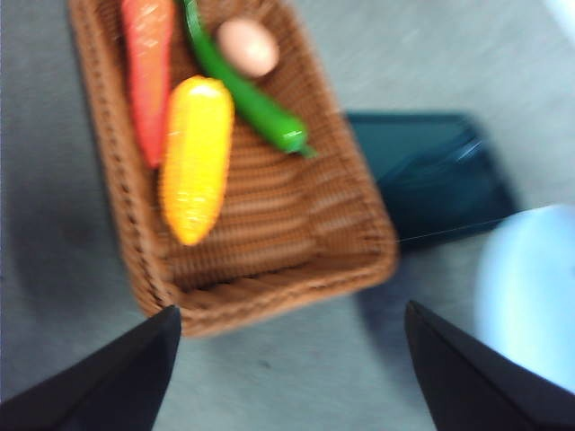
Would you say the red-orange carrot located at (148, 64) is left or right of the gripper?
The red-orange carrot located at (148, 64) lies to the gripper's left.

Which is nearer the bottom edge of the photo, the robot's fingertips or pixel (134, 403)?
Pixel (134, 403) is nearer the bottom of the photo than the robot's fingertips.

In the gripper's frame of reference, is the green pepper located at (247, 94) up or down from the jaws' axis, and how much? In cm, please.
The gripper's vertical error to the green pepper located at (247, 94), expressed in its own frame, is 4.5 cm up.

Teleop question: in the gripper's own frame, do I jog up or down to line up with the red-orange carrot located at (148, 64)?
In the gripper's own frame, pointing straight at the red-orange carrot located at (148, 64) requires the gripper to move up.

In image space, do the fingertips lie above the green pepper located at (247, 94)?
No.

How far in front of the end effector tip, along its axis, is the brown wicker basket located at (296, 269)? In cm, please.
Along the gripper's pointing direction, the brown wicker basket located at (296, 269) lies ahead of the fingertips by 19.2 cm.

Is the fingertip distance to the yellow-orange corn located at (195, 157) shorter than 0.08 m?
No.

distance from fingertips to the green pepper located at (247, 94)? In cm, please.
The distance separating the green pepper located at (247, 94) from the fingertips is 28.1 cm.

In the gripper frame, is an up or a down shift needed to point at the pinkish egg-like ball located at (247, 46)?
For pointing at the pinkish egg-like ball located at (247, 46), the required vertical shift in the end effector's frame is up.

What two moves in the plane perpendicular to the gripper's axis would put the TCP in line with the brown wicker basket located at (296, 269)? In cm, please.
Aligning the claw with the brown wicker basket located at (296, 269) in gripper coordinates takes 0.1 cm right and 8.7 cm down.

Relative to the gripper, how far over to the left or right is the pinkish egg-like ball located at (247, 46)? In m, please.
Measured left/right from the fingertips, the pinkish egg-like ball located at (247, 46) sits 0.044 m left.

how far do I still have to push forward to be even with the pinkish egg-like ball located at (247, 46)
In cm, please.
Depth-wise, along the approach, the pinkish egg-like ball located at (247, 46) lies in front of the fingers by 30.0 cm.

